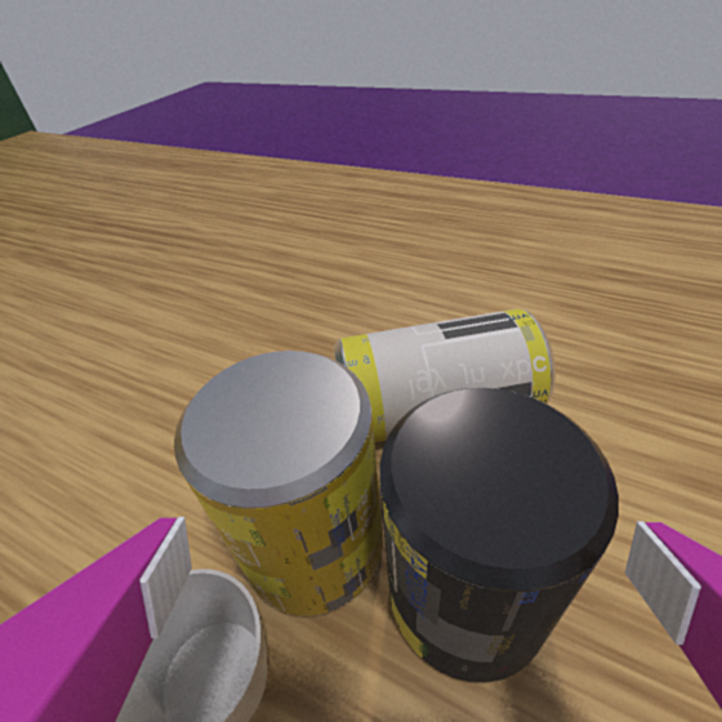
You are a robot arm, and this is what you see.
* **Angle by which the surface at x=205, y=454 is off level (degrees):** 0
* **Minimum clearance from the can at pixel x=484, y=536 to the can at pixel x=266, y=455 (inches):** 0.3
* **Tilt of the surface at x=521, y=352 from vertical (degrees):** 55
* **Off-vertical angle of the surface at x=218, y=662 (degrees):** 90
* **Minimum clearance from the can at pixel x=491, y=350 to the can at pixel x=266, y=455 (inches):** 0.6
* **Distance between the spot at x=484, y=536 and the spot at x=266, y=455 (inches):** 2.9
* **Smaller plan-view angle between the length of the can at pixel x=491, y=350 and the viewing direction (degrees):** 85
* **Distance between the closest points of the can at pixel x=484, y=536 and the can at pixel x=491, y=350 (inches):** 1.8
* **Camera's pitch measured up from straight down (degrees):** 47
